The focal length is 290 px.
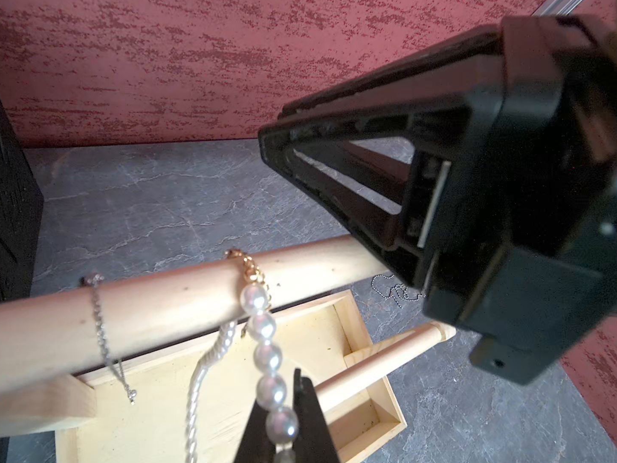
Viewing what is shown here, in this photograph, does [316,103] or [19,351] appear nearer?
[19,351]

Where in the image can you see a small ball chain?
(398,291)

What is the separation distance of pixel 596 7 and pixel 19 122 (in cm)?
84.5

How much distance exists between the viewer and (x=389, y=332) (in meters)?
0.42

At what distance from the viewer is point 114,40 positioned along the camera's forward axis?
0.880ft

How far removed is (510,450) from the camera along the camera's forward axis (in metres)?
0.42

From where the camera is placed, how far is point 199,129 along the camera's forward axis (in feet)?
1.36

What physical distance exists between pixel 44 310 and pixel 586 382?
83.6cm

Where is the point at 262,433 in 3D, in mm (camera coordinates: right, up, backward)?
(-12, -47, -70)

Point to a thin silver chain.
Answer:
(99,327)

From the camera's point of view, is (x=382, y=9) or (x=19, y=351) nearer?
(x=19, y=351)

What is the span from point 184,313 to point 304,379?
0.04 m

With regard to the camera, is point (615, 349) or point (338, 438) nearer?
point (338, 438)

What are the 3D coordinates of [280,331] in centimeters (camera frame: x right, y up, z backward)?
(-3.4, -11.1, -34.0)

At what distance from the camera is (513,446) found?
0.43 m

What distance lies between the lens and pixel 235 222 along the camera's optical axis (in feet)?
1.25

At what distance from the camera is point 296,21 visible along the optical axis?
34.3cm

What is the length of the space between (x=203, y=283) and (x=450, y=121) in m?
0.07

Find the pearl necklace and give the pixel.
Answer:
(263, 327)

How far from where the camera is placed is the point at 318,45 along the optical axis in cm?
38.7
